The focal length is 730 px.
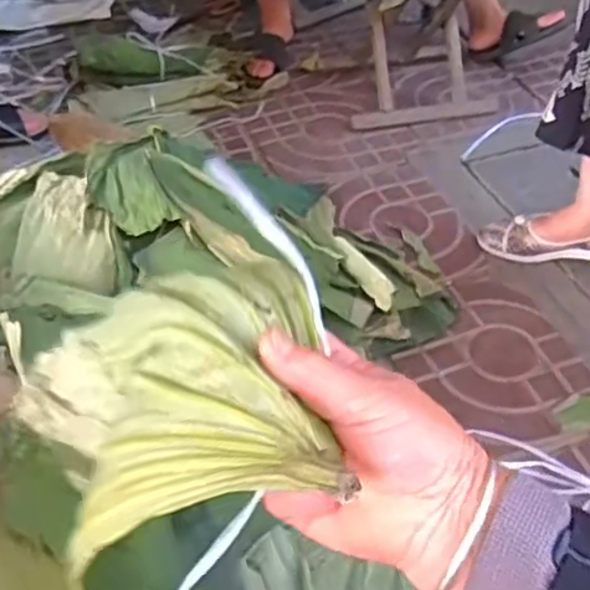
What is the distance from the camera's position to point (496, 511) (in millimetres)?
282

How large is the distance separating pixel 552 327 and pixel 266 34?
0.99 m

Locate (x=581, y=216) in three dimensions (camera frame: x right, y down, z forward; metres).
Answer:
(0.437, -0.119, 1.096)

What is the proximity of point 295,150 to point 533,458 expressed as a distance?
78.9 centimetres

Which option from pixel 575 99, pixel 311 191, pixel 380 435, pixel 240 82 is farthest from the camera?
pixel 240 82

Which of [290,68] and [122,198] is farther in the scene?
[290,68]

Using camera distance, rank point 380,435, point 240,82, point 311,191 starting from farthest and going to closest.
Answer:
point 240,82 → point 311,191 → point 380,435

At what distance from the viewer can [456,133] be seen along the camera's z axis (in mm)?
1454

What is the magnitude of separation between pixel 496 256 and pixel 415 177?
0.24m

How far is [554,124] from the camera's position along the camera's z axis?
99.4cm

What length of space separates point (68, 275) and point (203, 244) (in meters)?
0.20

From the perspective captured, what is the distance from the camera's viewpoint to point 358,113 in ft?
4.92

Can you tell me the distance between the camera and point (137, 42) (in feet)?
4.89

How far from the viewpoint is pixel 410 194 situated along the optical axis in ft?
4.30

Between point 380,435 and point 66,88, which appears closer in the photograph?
point 380,435

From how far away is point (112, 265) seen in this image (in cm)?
98.8

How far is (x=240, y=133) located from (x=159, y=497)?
126.9cm

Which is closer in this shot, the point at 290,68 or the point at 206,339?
the point at 206,339

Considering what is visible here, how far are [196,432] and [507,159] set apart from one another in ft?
4.02

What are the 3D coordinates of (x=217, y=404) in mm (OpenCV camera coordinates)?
(-29, 42, 278)

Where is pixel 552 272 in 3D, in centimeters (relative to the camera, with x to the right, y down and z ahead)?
(41.3, -3.6, 115.7)

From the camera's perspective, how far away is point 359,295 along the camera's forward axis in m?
1.03

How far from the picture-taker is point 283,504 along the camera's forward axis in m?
0.32
